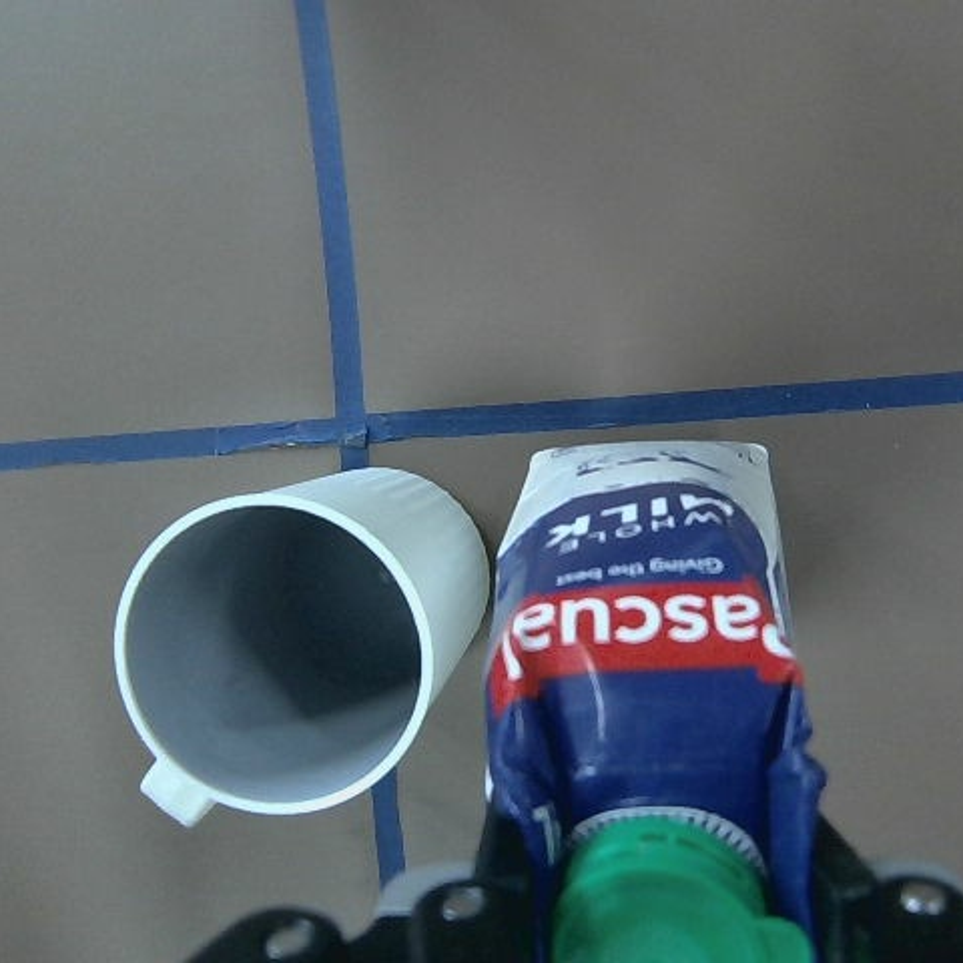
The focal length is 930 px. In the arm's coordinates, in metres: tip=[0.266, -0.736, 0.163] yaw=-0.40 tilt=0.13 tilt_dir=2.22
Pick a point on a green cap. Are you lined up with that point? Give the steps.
Green cap: at (659, 901)
Where the gripper would land: (644, 817)
Gap right in the picture: about 0.004 m
Gap up in the picture: about 0.006 m (measured in the arm's xy plane; from this camera angle, the point appears below the landing spot)
Picture right, in the arm's axes = (cos(yaw), sin(yaw)) = (cos(-0.40), sin(-0.40)) = (0.921, -0.389)
Picture up, in the arm's axes = (-sin(yaw), cos(yaw)) = (0.389, 0.921)
Move = gap right * picture right + gap up * picture up = 0.004 * (0.921, -0.389) + 0.006 * (0.389, 0.921) = (0.006, 0.004) m
New position = tip + move = (0.266, -0.736) + (0.006, 0.004) = (0.272, -0.732) m
Length of the move = sqrt(0.006^2 + 0.004^2) = 0.007 m
Lined up (within 0.02 m)? 0.007 < 0.02, so yes
